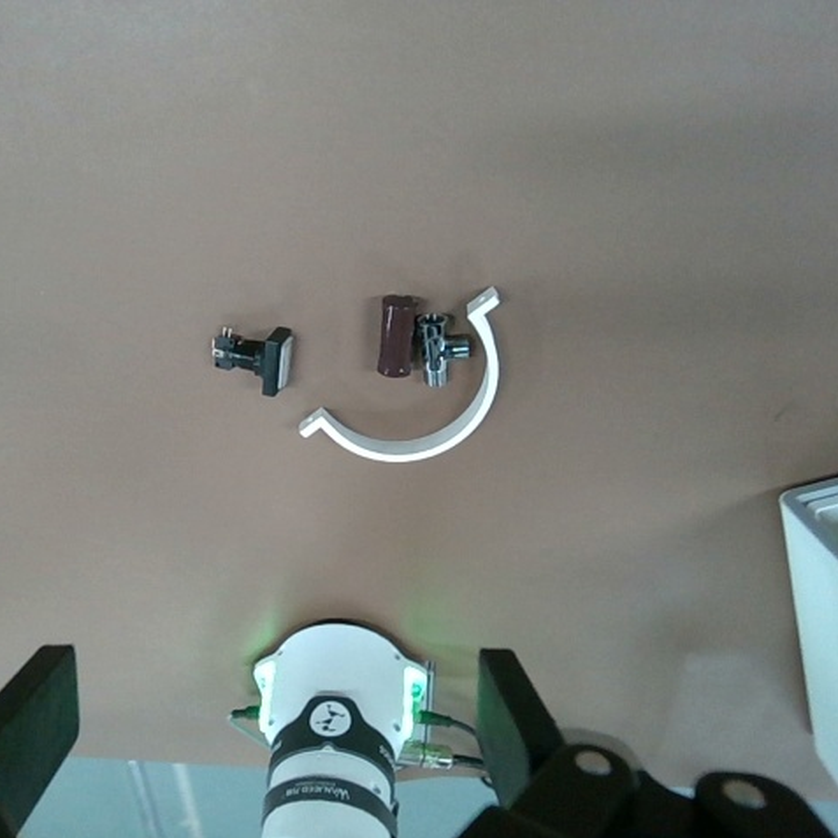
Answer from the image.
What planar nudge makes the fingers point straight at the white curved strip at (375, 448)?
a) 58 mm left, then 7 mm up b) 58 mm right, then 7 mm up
b) 58 mm right, then 7 mm up
